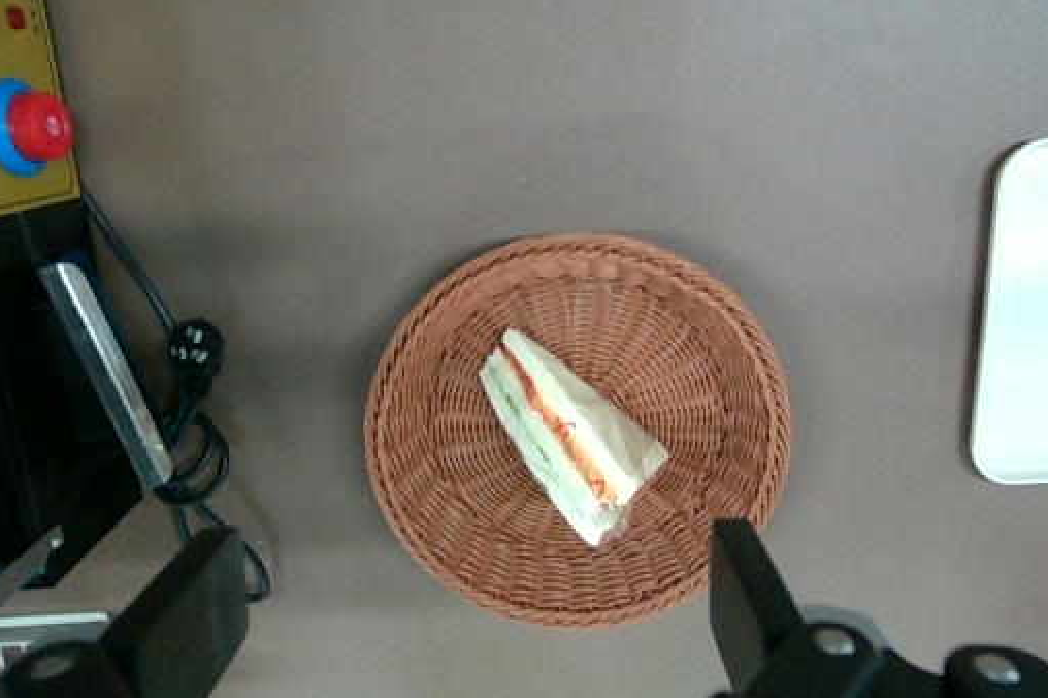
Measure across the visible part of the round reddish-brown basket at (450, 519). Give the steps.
True size ≈ 29.1 cm
Opposite edges: (434, 575), (718, 282)
Size in pixels = √((718 - 434)² + (575 - 282)²) = 408 px
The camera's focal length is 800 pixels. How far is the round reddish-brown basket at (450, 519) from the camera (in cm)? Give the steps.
Depth = focal length · true size / size in pixels = 800 · 29.1 / 408 = 57.1 cm
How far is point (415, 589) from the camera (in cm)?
63.1
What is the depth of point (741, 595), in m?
0.123
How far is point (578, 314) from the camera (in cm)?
56.9
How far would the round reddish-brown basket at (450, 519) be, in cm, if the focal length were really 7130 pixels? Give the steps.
Depth = focal length · true size / size in pixels = 7130 · 29.1 / 408 = 508.5 cm
